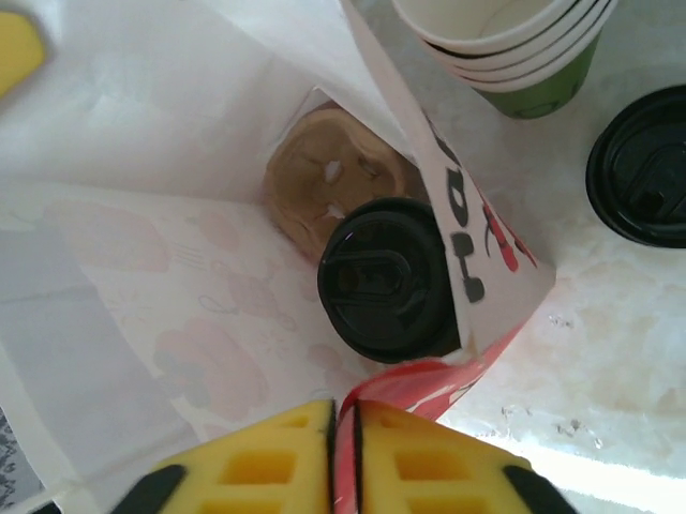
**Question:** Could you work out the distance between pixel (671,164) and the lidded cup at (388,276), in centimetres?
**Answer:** It comes to 18.9 centimetres.

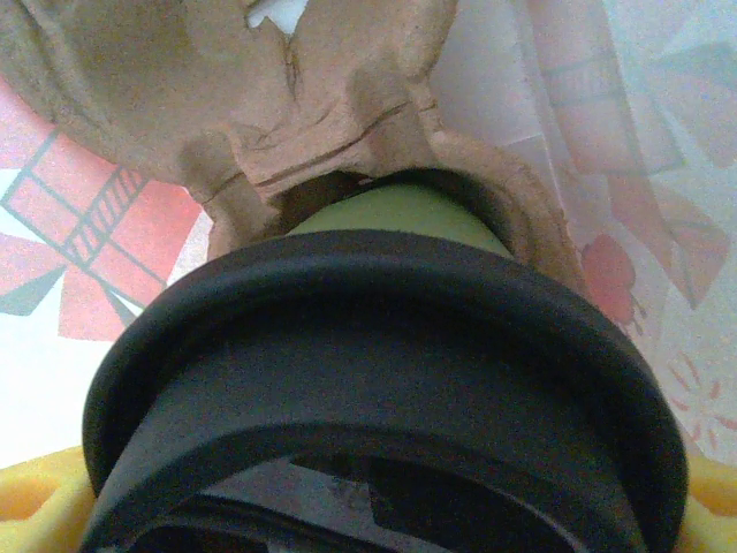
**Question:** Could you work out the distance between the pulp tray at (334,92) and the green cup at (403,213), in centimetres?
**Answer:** It comes to 4.5 centimetres.

